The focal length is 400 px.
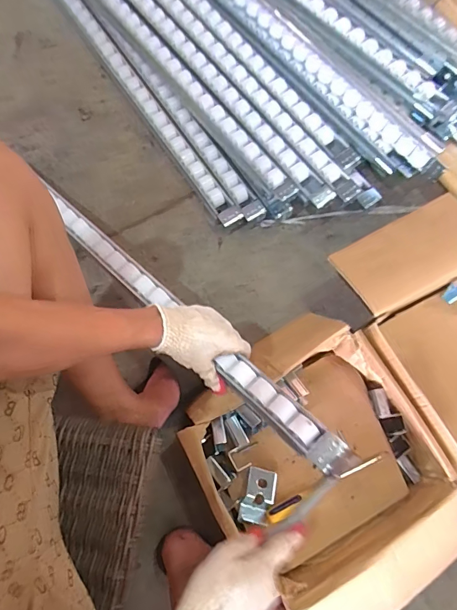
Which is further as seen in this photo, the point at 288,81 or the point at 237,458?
the point at 288,81

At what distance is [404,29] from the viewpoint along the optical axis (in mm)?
891

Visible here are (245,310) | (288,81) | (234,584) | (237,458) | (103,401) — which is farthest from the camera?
(288,81)

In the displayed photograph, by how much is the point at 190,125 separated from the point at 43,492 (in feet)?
2.425

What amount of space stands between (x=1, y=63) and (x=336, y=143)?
0.861 meters

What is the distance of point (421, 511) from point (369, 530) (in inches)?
3.35

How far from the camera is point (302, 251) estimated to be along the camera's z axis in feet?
2.730

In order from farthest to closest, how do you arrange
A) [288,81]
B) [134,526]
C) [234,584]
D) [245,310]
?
1. [288,81]
2. [245,310]
3. [134,526]
4. [234,584]

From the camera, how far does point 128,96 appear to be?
36.25 inches

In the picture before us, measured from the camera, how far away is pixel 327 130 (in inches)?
33.75

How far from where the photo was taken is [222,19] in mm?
934

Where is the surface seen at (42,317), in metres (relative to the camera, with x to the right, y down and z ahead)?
(-0.186, 0.013, 0.395)

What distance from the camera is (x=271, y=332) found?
780 millimetres

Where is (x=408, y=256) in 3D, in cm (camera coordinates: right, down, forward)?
(31.3, -8.1, 72.0)

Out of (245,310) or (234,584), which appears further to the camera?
(245,310)

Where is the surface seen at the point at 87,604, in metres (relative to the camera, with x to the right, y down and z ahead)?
(-0.153, 0.326, 0.403)

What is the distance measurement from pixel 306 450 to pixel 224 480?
17.8cm

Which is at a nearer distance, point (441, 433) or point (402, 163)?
point (441, 433)

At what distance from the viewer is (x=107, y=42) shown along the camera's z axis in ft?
3.149

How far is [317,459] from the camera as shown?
0.480m

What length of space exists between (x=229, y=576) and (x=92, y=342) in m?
0.274

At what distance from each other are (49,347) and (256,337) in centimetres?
46.2

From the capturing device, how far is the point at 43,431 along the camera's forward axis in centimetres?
43.3
